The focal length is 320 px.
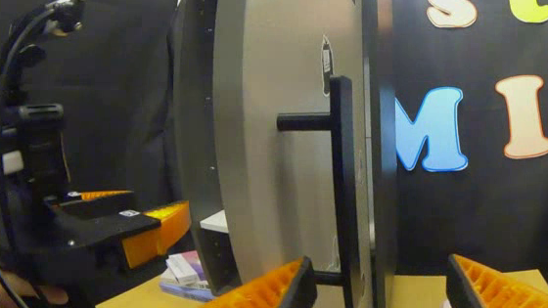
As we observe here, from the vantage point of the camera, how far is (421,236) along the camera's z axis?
33.19 inches

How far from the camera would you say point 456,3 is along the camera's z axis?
32.68 inches

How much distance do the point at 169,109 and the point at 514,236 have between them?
136.2 centimetres

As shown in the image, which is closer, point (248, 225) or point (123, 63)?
point (248, 225)

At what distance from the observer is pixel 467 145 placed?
31.06 inches

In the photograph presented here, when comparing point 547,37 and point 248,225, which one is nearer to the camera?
point 248,225

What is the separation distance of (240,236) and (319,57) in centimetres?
16.5

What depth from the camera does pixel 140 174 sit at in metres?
1.146

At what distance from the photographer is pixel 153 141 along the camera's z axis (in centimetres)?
118.5

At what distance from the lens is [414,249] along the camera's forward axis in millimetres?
851

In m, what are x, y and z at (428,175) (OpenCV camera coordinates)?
(0.447, 0.080, 0.833)

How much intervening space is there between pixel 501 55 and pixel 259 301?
105.4 centimetres

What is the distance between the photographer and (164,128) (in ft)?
3.977

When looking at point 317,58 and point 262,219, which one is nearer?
point 262,219

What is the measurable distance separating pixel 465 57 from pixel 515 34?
219 millimetres

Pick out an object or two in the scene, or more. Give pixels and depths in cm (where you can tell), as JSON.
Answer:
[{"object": "door", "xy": [284, 154], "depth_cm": 17.5}, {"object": "black handle", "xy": [341, 192]}]

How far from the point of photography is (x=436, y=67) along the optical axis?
84.9 centimetres

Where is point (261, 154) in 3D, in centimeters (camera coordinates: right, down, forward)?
(-0.6, 0.0, 15.1)
